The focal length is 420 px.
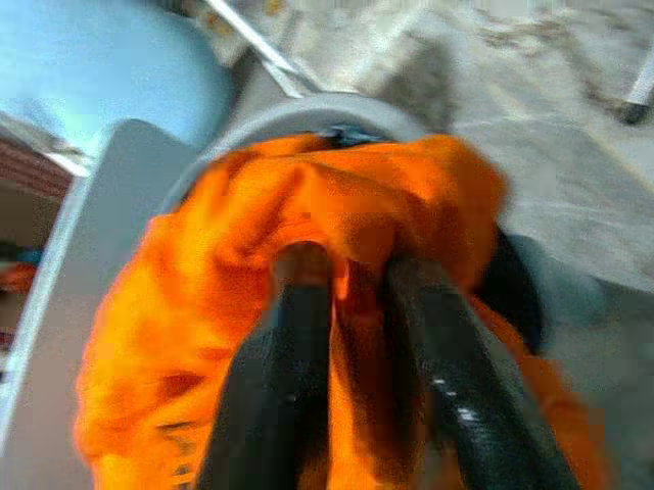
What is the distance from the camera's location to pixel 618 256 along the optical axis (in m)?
0.657

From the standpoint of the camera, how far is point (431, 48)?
3.393 ft

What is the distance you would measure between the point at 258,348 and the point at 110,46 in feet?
2.429

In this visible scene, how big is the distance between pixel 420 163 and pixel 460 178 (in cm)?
1.1

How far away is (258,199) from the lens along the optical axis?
0.353 feet

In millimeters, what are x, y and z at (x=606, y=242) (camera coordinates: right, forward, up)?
(445, 673, 9)

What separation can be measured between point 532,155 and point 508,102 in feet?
0.467

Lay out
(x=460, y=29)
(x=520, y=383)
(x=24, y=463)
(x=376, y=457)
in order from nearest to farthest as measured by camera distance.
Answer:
(x=520, y=383) < (x=376, y=457) < (x=24, y=463) < (x=460, y=29)

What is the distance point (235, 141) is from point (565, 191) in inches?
25.24

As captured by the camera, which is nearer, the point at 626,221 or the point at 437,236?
the point at 437,236

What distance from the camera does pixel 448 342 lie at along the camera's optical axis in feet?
0.212

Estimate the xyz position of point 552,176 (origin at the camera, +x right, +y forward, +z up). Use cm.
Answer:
(40.3, 76.1, 13.2)

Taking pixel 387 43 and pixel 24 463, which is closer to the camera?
pixel 24 463

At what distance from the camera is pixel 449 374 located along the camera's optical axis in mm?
60

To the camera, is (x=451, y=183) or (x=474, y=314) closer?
(x=474, y=314)

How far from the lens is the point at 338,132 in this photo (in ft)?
0.878

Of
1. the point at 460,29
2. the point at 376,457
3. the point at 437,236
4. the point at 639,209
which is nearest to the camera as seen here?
the point at 376,457

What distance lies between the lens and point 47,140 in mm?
736

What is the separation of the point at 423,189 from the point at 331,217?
0.096ft

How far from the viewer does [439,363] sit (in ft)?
0.203

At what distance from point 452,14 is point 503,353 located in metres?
1.166

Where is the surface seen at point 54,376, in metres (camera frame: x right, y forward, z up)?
(-0.238, 0.352, -0.110)

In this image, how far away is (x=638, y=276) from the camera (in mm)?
635
